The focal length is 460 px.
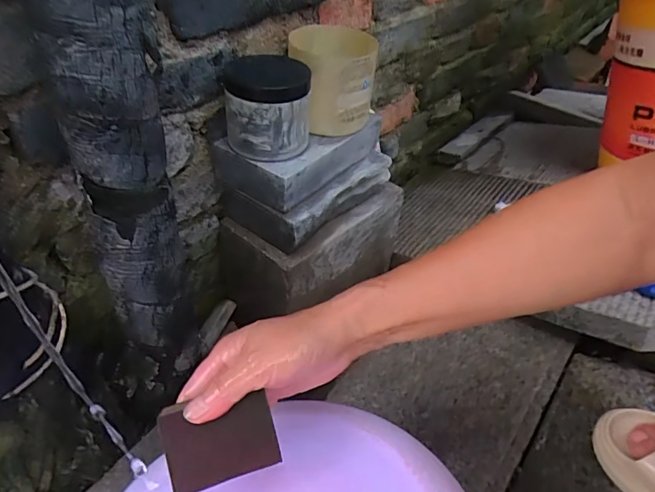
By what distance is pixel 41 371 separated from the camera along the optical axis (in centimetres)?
34.4

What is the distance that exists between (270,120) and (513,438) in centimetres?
44.5

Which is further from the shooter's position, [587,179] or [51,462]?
[51,462]

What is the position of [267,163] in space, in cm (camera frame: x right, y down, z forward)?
(-6.5, -8.9, 49.2)

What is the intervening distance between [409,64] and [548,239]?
1.864ft

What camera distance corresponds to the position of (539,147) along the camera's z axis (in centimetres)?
97.5

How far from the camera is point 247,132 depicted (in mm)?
474

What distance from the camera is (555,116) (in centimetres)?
107.1

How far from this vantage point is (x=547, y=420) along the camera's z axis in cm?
54.1

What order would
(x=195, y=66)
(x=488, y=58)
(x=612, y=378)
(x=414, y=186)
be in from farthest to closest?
(x=488, y=58) → (x=414, y=186) → (x=612, y=378) → (x=195, y=66)

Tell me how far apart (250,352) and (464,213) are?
58.7 cm

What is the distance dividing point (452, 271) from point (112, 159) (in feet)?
0.899

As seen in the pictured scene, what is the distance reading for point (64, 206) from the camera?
426 mm

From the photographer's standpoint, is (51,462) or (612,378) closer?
(51,462)

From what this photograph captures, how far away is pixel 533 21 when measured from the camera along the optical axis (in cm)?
113.2

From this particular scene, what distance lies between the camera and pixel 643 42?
65.5 cm

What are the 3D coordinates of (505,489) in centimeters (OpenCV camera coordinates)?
(19.0, 25.9, 48.9)

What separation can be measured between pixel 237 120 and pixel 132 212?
0.148 meters

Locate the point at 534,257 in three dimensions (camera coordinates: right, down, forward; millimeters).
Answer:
(138, 8, 306)

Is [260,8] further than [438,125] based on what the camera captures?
No

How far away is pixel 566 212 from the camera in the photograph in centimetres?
30.2

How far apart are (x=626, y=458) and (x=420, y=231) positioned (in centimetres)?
41.6

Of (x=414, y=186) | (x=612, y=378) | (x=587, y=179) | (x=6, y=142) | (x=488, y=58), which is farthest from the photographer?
(x=488, y=58)
